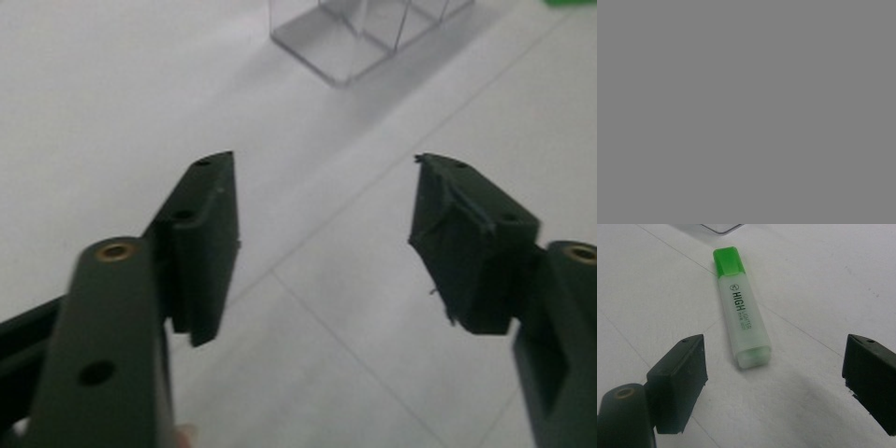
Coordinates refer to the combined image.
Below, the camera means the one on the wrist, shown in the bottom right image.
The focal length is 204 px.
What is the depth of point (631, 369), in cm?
13.9
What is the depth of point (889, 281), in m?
0.180
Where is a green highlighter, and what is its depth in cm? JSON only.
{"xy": [743, 313], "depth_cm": 14.5}
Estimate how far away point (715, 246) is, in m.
0.215
